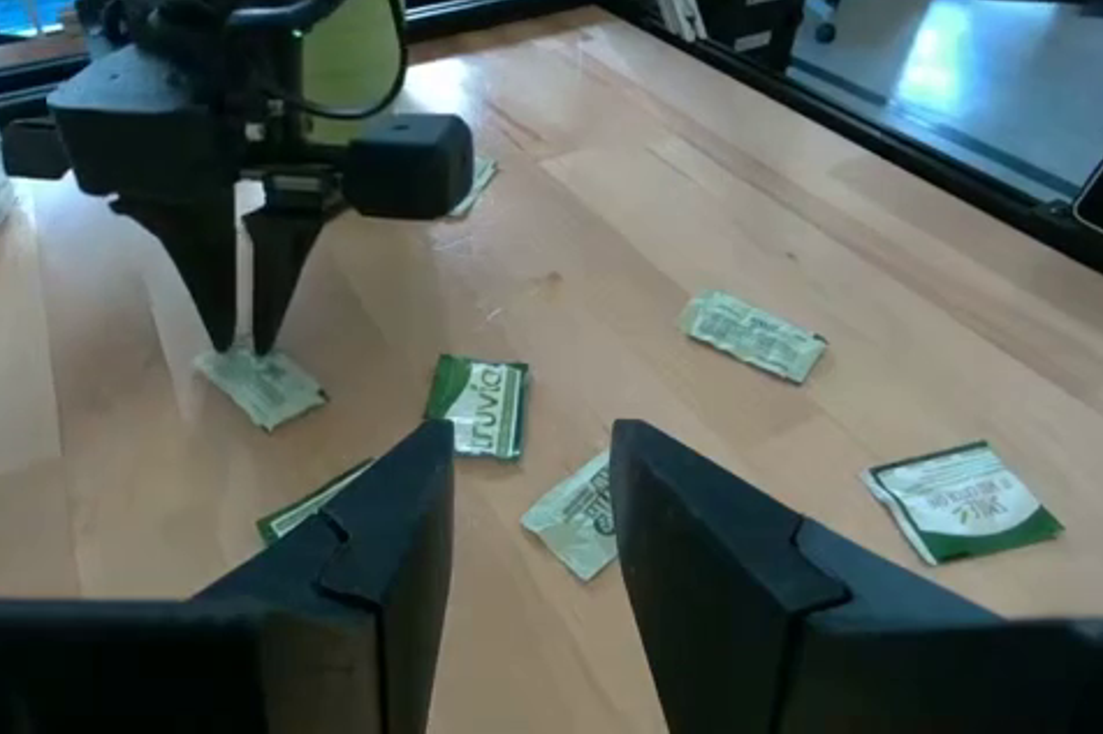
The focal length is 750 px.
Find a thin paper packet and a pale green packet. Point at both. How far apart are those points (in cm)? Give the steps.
Thin paper packet: pixel (267, 385), depth ≈ 32.3 cm
Pale green packet: pixel (721, 320), depth ≈ 34.7 cm
Offset across the image ≈ 20.7 cm
Depth offset = 34.7 - 32.3 = 2.4 cm
Total distance = √(offset across the image² + depth offset²) = √(20.7² + 2.4²) = 20.8 cm
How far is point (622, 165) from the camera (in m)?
0.456
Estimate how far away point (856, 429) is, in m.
0.298
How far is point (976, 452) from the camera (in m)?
0.286
